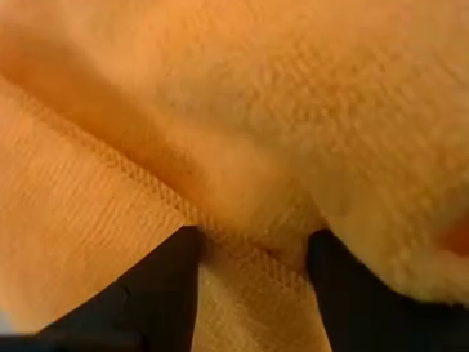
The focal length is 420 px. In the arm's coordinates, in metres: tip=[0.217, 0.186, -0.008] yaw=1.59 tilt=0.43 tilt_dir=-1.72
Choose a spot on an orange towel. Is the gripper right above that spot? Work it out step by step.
Orange towel: at (258, 89)
Where the gripper would land: (265, 245)
Error right in the picture ~ 0.001 m
Error up in the picture ~ 0.041 m
Picture right, in the arm's axes = (cos(yaw), sin(yaw)) = (cos(1.59), sin(1.59)) = (-0.019, 1.000)
Picture up, in the arm's axes = (-sin(yaw), cos(yaw)) = (-1.000, -0.019)
Move = error right * picture right + error up * picture up = 0.001 * (-0.019, 1.000) + 0.041 * (-1.000, -0.019) = (-0.041, 0.000) m
Goal = tip + move = (0.217, 0.186) + (-0.041, 0.000) = (0.176, 0.186) m
Distance to move = sqrt((-0.041)**2 + 0.000**2) = 0.041 m
Lined up (within 0.02 m)? 0.041 >= 0.02, so no
